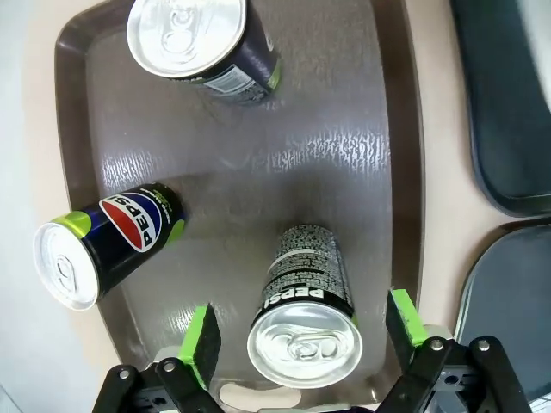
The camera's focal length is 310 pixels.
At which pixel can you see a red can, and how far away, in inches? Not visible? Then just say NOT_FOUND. NOT_FOUND
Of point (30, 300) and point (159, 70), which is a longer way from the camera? point (30, 300)
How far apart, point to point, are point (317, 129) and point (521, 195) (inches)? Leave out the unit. 7.5
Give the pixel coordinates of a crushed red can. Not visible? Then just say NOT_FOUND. NOT_FOUND
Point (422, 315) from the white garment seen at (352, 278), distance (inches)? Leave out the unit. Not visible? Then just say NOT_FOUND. NOT_FOUND
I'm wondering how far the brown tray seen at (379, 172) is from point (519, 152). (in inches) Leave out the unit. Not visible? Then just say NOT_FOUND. 5.2
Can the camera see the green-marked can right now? yep
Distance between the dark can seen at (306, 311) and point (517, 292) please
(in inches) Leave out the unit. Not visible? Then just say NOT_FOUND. 10.0
